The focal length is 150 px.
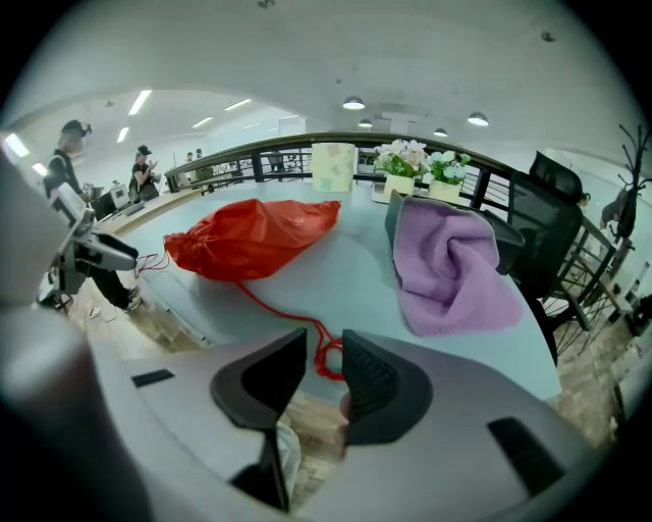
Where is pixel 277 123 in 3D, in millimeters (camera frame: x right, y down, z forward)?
(-1549, -4348, 3967)

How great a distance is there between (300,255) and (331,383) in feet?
0.575

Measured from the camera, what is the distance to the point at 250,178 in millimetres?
1007

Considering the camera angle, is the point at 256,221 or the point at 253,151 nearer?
the point at 256,221

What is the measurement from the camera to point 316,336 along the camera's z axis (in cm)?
13.1

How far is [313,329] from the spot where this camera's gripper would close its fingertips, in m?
0.034

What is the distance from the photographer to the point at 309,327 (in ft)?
0.453

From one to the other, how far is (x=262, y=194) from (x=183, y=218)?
314mm

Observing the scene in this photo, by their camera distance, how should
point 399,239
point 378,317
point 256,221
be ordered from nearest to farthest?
point 378,317, point 256,221, point 399,239

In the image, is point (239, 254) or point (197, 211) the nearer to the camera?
point (239, 254)

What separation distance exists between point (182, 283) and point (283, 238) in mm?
175

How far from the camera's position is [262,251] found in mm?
157

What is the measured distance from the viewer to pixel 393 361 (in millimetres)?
62

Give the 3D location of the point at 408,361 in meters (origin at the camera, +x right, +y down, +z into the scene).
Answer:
(0.040, 0.051, 0.060)

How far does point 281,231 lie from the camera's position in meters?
0.174

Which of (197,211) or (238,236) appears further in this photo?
(197,211)

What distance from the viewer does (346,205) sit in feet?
1.446

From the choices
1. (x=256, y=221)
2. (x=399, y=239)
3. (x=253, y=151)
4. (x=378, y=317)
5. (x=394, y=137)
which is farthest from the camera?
(x=253, y=151)

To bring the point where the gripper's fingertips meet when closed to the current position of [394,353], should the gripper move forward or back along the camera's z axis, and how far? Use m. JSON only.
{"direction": "back", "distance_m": 0.038}

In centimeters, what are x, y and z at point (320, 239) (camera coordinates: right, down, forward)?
(-0.8, -3.1, 27.3)

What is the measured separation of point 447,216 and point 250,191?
0.765 m

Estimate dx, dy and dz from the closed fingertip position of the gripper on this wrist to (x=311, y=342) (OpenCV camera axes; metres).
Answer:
(-0.005, 0.024, 0.020)

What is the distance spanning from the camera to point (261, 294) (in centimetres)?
17.1

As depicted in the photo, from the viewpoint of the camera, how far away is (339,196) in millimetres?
525

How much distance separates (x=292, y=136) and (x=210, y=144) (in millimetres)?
6167

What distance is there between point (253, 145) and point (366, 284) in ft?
3.665

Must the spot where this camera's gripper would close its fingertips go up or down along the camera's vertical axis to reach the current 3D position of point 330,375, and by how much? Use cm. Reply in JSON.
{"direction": "down", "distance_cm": 4.2}
